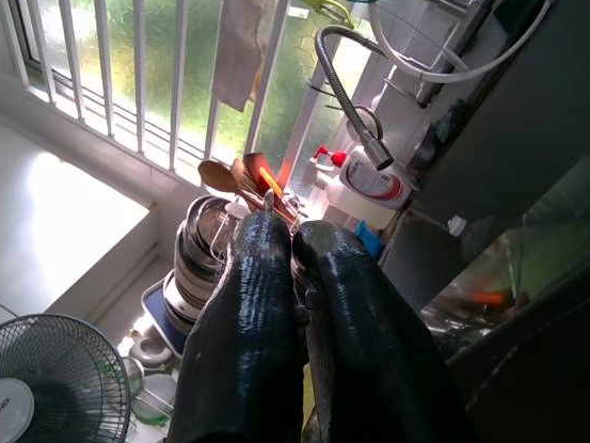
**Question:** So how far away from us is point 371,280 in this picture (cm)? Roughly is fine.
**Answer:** 7

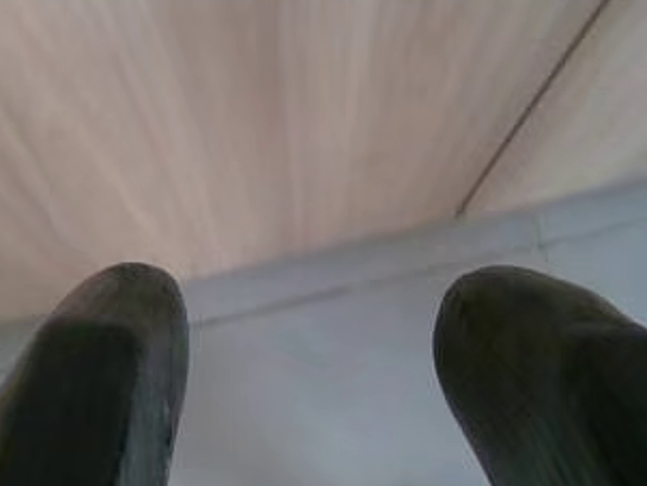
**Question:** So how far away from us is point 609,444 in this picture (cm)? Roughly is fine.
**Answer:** 7

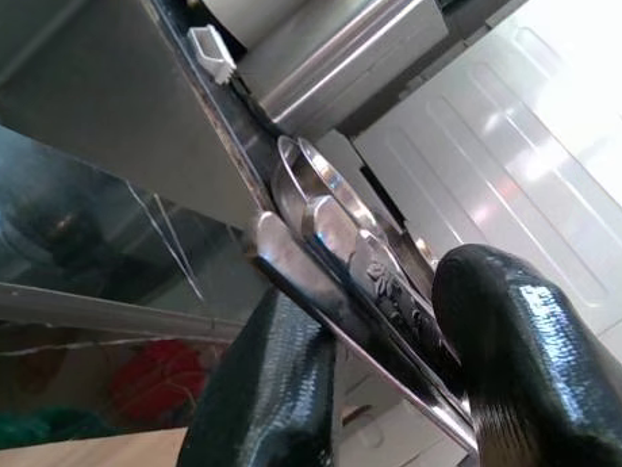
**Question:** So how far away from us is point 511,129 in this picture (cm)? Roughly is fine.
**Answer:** 80

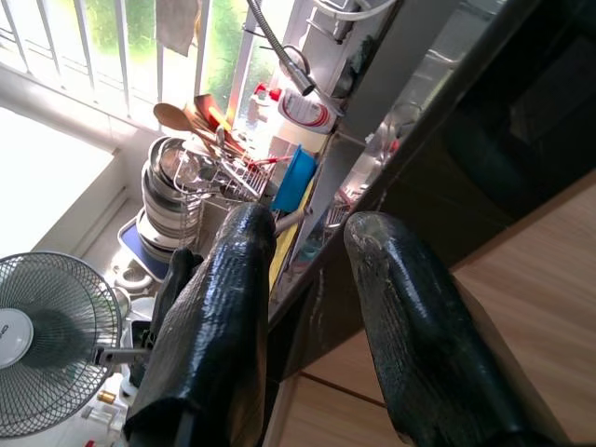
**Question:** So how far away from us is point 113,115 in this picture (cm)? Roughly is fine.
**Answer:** 117

